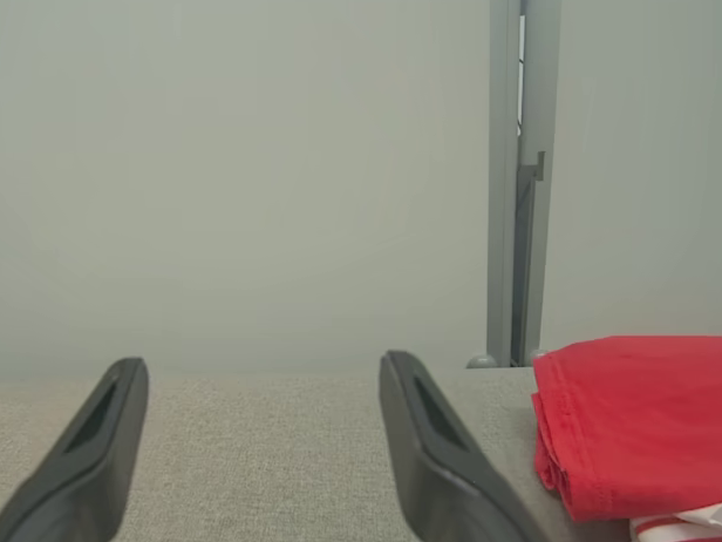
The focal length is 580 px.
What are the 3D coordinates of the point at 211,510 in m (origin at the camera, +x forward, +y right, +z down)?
(0.334, -0.090, 0.147)

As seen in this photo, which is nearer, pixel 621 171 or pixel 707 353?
pixel 707 353

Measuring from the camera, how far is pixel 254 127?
739 millimetres

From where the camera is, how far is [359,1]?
0.708 metres

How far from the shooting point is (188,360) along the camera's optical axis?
2.681ft

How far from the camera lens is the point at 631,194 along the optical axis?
75.2 cm

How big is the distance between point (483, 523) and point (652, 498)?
0.244 metres

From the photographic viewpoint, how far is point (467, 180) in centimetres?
75.5

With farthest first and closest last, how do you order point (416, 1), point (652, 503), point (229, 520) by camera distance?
point (416, 1) > point (229, 520) > point (652, 503)

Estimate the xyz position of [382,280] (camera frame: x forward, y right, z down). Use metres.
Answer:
(0.784, 0.026, 0.015)

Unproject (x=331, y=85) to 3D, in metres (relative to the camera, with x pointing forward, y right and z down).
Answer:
(0.729, -0.039, -0.224)

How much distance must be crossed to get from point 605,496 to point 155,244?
25.54 inches

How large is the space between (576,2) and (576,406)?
19.97 inches

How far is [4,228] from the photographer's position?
30.39 inches

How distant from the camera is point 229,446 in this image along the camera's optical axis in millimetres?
403

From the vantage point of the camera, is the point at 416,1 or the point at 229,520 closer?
the point at 229,520

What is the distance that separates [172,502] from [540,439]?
0.775 feet

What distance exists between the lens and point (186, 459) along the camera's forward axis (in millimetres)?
389

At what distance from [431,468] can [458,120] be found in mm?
694

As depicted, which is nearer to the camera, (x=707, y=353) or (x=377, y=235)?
(x=707, y=353)

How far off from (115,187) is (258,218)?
0.662 feet

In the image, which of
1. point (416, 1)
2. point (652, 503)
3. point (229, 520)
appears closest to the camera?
point (652, 503)

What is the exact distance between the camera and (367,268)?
0.781 meters
